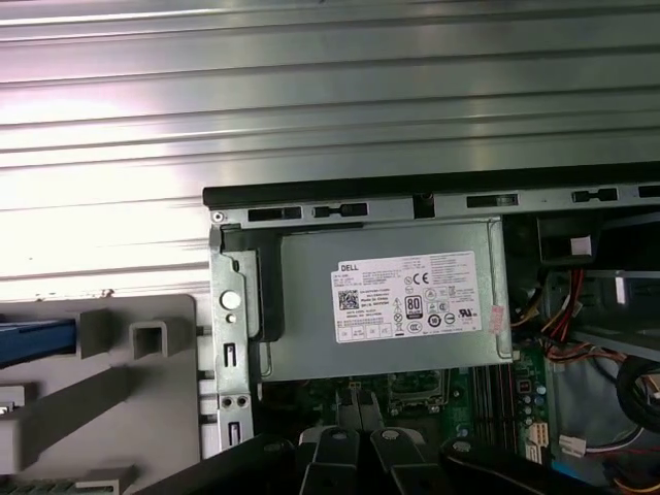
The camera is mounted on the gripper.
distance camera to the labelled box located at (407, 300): 21.6 centimeters
